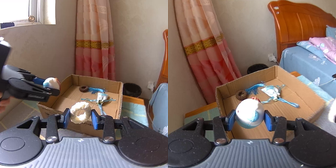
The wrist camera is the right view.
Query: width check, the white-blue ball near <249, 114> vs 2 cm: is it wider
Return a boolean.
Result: True
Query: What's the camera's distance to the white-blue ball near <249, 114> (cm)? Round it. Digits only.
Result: 12
